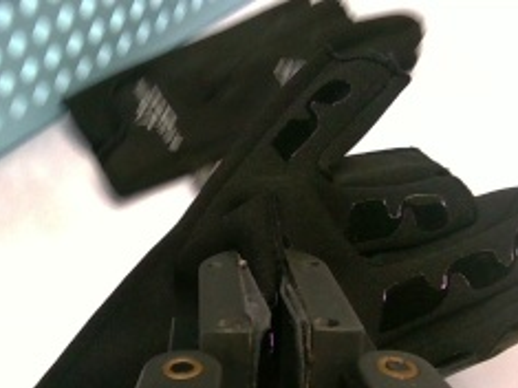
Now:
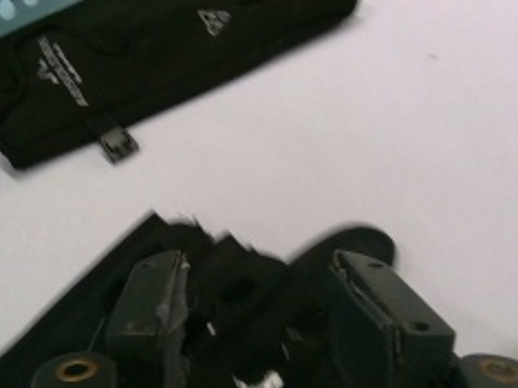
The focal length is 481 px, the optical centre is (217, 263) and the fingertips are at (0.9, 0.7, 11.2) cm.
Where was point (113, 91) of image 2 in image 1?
[205, 130]
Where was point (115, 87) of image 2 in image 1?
[207, 126]
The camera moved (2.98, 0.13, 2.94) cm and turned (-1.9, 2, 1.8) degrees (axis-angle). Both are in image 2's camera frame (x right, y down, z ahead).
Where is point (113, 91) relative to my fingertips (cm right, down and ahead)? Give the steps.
Same point in image 1: (205, 130)
Lens distortion: small
Corrected for the turn = (205, 130) rotated by (1.9, -2, -1.8) degrees = (184, 113)
Parallax in x = 184 - 113 = 71 px
Pixels from centre = 184 - 217 = -33 px
Depth = (focal length × move right - pixels from centre × move ahead) / parallax = (481 × 2.98 - (-33) × 2.94) / 71 = (1433.38 - (-97.02)) / 71 = 1530.4 / 71 = 21.6 cm
Right of the camera = (x - centre x) × depth / focal length = (113 - 217) × 21.6 / 481 = -4.7 cm
Down from the camera = (y - centre y) × depth / focal length = (91 - 263) × 21.6 / 481 = -7.7 cm
Offset = (right, down, depth) - fingertips = (-4.7, -7.7, 21.6) - (0.9, 0.7, 11.2) = (-5.6, -8.4, 10.4) cm
Between the fingers? no
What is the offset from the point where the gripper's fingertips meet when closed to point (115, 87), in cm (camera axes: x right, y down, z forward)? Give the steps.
Same point in image 1: (207, 126)
Lens distortion: small
Corrected for the turn = (207, 126) rotated by (1.9, -2, -1.8) degrees = (185, 109)
Parallax in x = 185 - 115 = 70 px
Pixels from centre = 185 - 217 = -32 px
Depth = (focal length × move right - pixels from centre × move ahead) / parallax = (481 × 2.98 - (-32) × 2.94) / 70 = (1433.38 - (-94.08)) / 70 = 1527.46 / 70 = 21.8 cm
Right of the camera = (x - centre x) × depth / focal length = (115 - 217) × 21.8 / 481 = -4.6 cm
Down from the camera = (y - centre y) × depth / focal length = (87 - 263) × 21.8 / 481 = -8.0 cm
Offset = (right, down, depth) - fingertips = (-4.6, -8.0, 21.8) - (0.9, 0.7, 11.2) = (-5.5, -8.7, 10.6) cm
Between the fingers? no
